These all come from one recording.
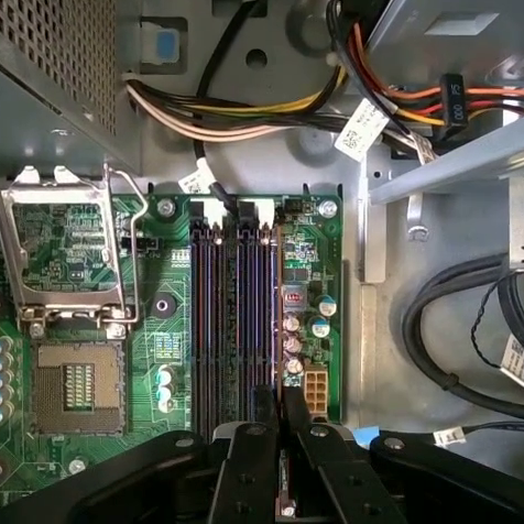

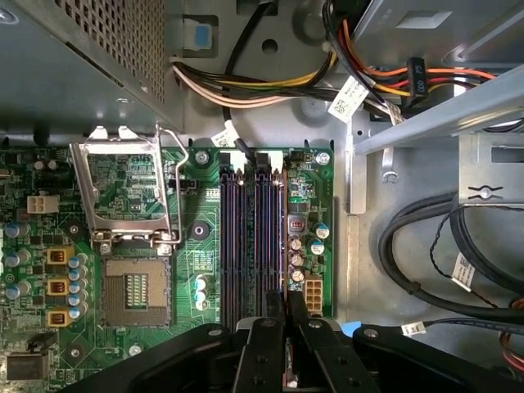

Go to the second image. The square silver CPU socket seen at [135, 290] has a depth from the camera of 19 centimeters.
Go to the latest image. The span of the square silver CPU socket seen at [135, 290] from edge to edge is 4 centimeters.
